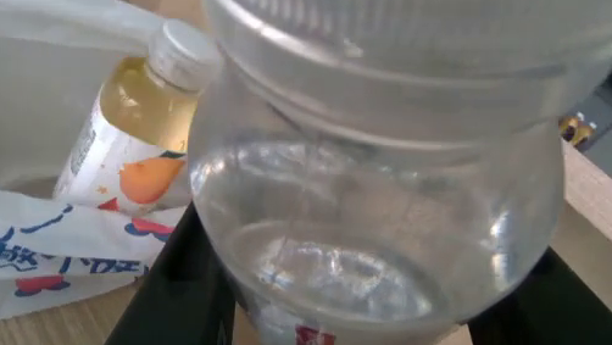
> Say the depth of the spot at 5,10. In centimeters, please. Digits only.
27.2
> How much distance separates the camera from the spot at 84,65? In centimeters, please. Digits only.
31.6
> How far apart, point to point, are the spot at 84,65 and the spot at 43,39? In centimeters, please. Digits only.
3.2
